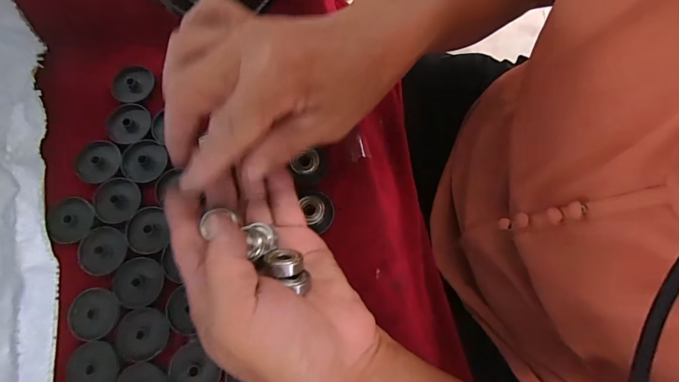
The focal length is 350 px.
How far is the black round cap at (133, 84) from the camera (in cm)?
27.5
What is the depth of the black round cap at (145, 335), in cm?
22.8
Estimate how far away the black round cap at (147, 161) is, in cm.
26.0
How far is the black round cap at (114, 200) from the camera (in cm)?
25.1
